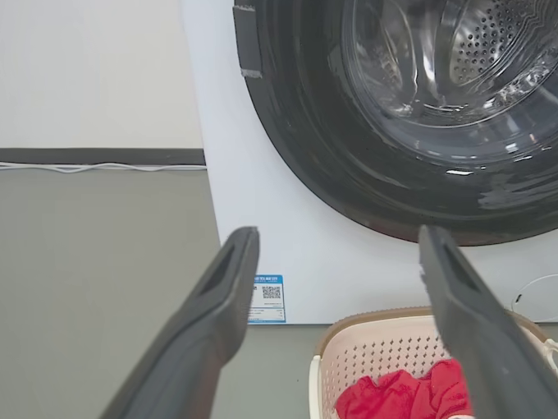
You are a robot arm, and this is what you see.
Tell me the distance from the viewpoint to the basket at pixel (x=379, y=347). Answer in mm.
Looks like 549 millimetres.

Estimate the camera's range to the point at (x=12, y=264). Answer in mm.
Roughly 895 millimetres from the viewpoint.

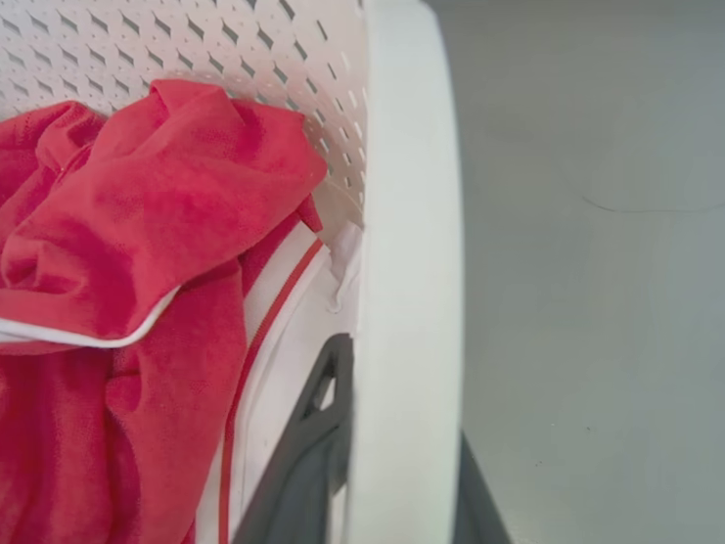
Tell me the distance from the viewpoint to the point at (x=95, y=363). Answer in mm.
Looks like 142 millimetres.

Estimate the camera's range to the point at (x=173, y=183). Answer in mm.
Roughly 148 millimetres from the viewpoint.

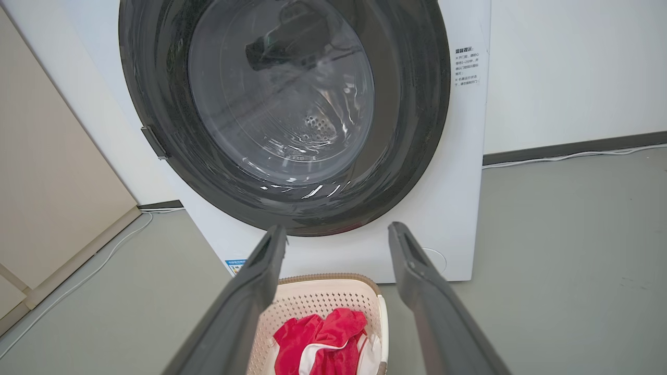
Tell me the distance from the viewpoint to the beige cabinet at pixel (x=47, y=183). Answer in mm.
Looks like 1057 millimetres.

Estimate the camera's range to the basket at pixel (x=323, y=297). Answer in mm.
Roughly 535 millimetres from the viewpoint.

